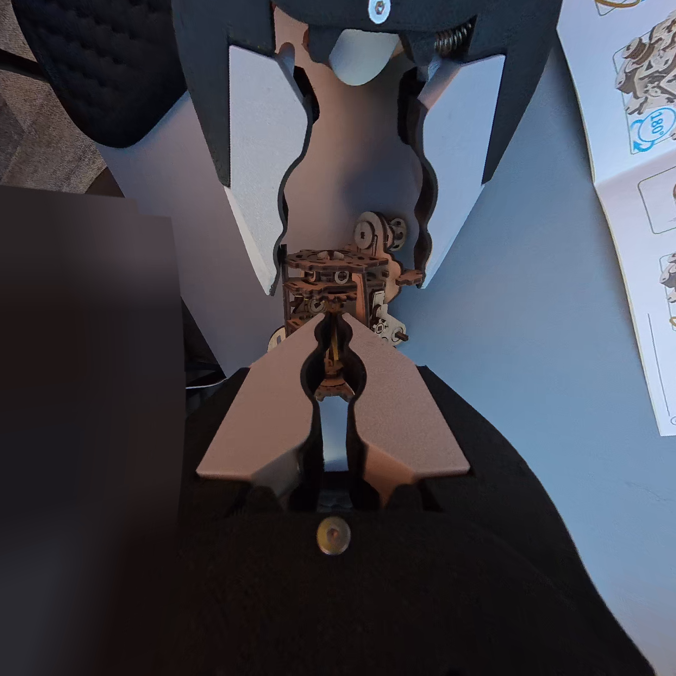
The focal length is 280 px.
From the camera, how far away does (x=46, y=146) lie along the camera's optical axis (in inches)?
49.72

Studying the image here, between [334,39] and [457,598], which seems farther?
[334,39]

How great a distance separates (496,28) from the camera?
0.081 metres

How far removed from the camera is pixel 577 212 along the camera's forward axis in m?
0.145

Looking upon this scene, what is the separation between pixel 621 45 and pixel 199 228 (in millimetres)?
263

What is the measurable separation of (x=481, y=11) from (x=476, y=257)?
11.0 centimetres

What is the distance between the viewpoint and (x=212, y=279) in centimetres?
25.4

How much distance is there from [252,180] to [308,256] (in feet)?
0.163

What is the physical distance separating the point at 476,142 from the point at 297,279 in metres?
0.095

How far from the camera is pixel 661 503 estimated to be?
183 mm

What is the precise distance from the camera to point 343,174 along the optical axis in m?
0.180

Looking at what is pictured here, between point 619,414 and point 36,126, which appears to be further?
point 36,126

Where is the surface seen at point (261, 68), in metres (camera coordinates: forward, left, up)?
(0.083, 0.023, 0.079)

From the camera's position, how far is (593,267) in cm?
15.1

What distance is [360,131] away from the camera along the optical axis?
167 millimetres

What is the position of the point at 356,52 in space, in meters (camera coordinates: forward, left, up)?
(0.101, -0.007, 0.101)

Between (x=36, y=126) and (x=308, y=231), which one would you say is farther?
(x=36, y=126)
